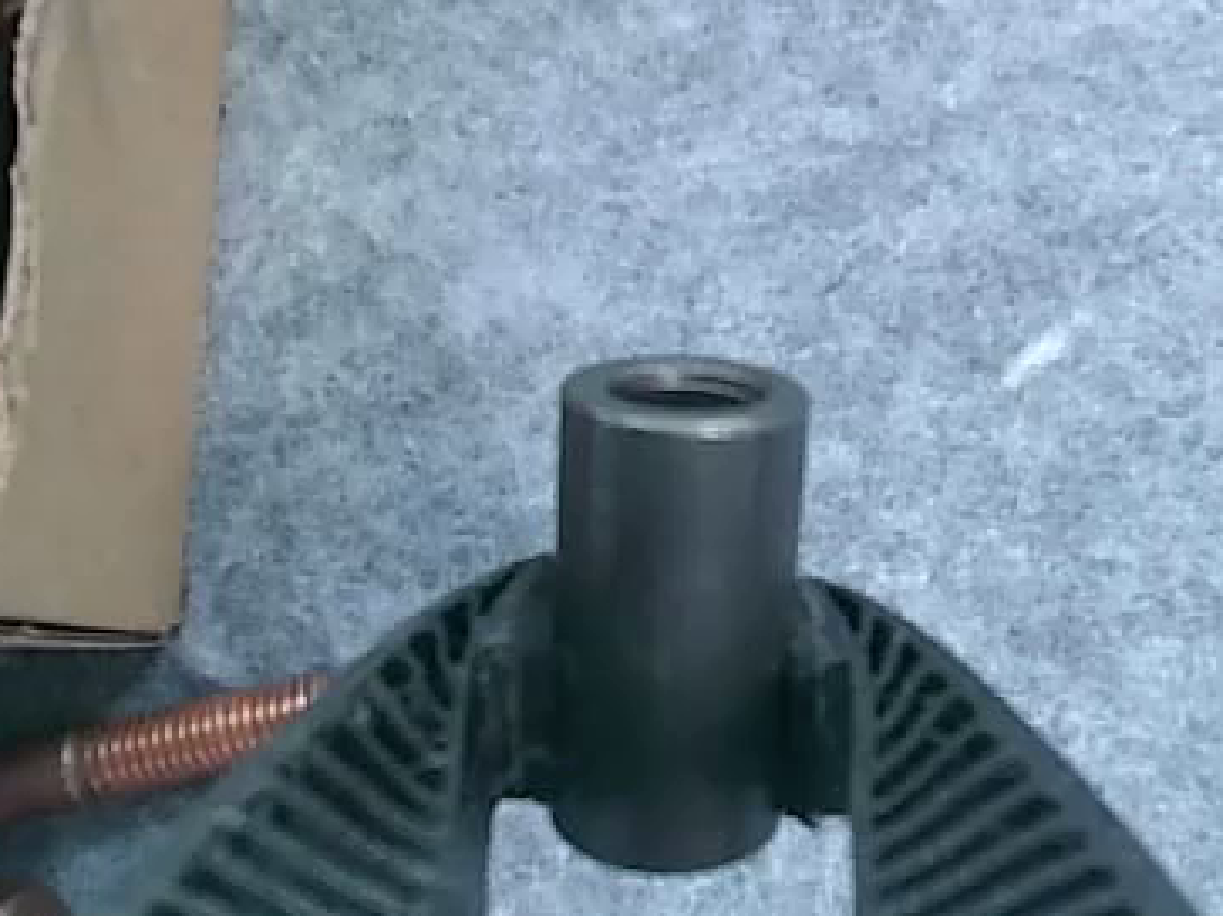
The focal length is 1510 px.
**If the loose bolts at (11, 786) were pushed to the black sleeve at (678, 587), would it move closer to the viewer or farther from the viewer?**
closer

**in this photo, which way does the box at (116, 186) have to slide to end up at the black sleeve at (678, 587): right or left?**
right

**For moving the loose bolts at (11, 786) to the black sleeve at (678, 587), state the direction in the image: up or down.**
up

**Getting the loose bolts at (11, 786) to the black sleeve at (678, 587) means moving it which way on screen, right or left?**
right

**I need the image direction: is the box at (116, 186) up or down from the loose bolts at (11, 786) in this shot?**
up

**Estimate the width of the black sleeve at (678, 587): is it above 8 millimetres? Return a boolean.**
true

